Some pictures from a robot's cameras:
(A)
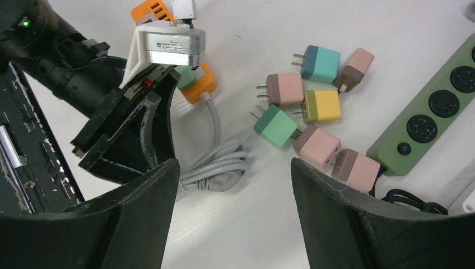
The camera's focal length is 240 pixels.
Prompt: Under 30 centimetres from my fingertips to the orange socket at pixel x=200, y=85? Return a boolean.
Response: true

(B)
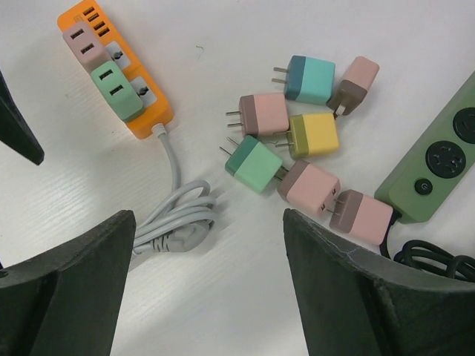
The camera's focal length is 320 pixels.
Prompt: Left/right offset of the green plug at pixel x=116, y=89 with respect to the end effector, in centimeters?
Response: 8 left

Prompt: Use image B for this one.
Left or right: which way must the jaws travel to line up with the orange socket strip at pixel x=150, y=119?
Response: left

